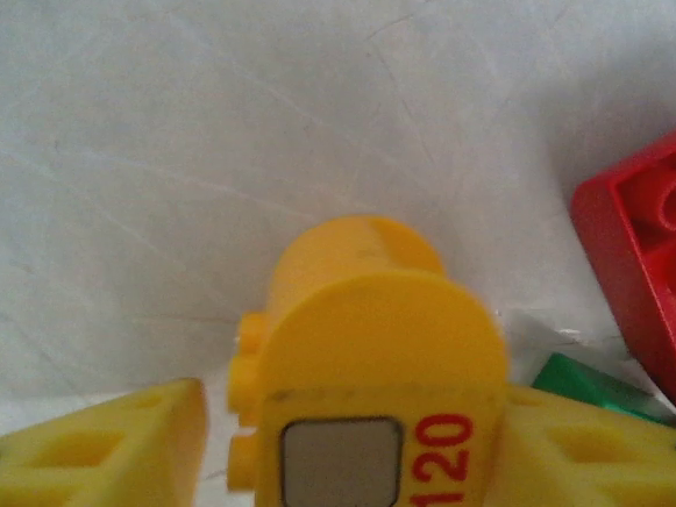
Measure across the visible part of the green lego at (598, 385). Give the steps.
Actual span ≈ 2.8 cm
Opposite edges: (543, 369), (664, 405)
Apparent span = sqrt((664 - 543)^2 + (405 - 369)^2) = 126 px
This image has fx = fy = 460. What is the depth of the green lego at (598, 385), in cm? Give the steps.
Depth = focal length * actual span / apparent span = 460 * 2.8 / 126 = 10.2 cm
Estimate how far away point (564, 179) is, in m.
0.09
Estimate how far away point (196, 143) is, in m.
0.09
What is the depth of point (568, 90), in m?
0.09
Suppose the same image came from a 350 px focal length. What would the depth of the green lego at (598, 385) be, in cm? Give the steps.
Depth = focal length * actual span / apparent span = 350 * 2.8 / 126 = 7.8 cm
